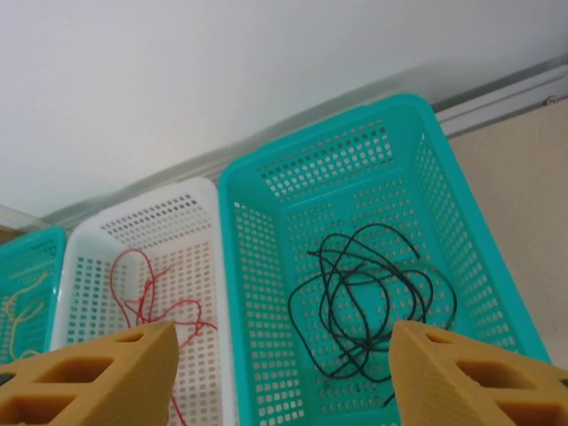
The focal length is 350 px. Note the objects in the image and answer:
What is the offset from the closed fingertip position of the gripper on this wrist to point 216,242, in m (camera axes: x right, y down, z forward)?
(-0.079, 0.004, 0.322)

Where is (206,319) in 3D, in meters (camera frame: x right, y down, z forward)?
(-0.107, 0.154, 0.493)

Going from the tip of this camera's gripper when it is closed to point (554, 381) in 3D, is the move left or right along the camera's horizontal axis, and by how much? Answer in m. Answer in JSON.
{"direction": "right", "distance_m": 0.049}

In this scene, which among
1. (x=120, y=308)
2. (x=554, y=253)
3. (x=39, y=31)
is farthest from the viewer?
(x=120, y=308)

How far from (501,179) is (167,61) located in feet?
1.346

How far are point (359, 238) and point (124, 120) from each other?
342 mm

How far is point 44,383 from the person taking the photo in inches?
2.47

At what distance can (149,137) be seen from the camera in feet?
1.610

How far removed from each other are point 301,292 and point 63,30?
38.7 cm

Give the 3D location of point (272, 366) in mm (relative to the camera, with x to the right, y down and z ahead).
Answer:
(-10, 169, 380)

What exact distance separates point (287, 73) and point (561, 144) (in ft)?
1.086

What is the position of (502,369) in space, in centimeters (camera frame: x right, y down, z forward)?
(4.5, 3.2, 7.0)

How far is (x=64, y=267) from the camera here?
0.504m

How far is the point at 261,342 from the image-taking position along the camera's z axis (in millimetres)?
380

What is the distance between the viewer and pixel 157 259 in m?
0.571

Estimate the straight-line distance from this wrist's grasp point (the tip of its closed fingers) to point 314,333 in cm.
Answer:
35.7

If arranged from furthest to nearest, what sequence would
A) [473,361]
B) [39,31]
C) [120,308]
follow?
[120,308], [39,31], [473,361]

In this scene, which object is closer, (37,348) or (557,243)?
(557,243)

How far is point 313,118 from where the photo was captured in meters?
0.502

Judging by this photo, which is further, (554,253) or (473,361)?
(554,253)

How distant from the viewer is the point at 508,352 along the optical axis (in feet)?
0.240

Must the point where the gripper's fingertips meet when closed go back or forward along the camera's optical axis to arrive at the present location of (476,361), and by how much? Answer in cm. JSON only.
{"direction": "back", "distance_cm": 2.2}

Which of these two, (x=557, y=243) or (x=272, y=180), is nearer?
(x=557, y=243)

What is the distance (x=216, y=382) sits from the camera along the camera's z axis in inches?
17.85

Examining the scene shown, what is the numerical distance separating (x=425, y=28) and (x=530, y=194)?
0.225m

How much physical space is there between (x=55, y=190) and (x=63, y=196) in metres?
0.026

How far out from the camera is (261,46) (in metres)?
0.385
